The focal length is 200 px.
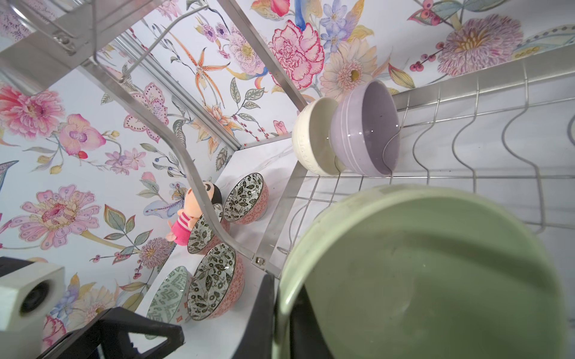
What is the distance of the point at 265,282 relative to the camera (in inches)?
3.35

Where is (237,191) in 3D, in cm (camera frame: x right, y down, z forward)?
(-10.4, 4.7, 48.4)

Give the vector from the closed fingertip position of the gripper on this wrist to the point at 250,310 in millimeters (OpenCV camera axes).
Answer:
(-47, 162, 229)

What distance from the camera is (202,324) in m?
0.37

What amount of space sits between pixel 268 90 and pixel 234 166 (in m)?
0.29

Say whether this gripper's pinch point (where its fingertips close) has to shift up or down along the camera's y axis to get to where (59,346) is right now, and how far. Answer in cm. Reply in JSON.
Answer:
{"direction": "down", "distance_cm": 9.0}

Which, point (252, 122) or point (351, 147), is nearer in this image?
point (351, 147)

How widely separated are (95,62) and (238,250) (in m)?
0.24

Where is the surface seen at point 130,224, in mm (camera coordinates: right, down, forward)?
(-461, 157, 619)

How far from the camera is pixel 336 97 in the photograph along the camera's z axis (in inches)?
18.54

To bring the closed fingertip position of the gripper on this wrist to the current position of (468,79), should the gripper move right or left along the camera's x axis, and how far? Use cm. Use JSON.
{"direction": "right", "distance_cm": 23.0}

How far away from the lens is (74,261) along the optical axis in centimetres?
53.5

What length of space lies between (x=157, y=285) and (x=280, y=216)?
493 mm

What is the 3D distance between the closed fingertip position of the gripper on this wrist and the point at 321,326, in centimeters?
4.8

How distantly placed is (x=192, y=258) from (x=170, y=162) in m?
0.33

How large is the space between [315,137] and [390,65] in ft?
0.75

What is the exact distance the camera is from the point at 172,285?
0.44m

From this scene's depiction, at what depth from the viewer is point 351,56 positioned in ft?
1.28

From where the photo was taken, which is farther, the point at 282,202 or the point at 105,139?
the point at 105,139

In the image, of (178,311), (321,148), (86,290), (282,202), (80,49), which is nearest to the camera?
(80,49)

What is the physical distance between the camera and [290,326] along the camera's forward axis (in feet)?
0.23

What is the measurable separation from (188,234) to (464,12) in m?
0.68

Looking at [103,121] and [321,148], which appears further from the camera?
[103,121]

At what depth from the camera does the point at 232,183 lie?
642 millimetres

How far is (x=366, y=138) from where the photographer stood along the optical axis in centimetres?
21.7

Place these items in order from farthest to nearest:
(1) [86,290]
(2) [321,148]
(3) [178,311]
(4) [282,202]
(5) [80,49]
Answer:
1. (1) [86,290]
2. (3) [178,311]
3. (4) [282,202]
4. (2) [321,148]
5. (5) [80,49]

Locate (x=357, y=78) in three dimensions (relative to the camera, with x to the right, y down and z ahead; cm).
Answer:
(16.1, -17.8, 41.6)
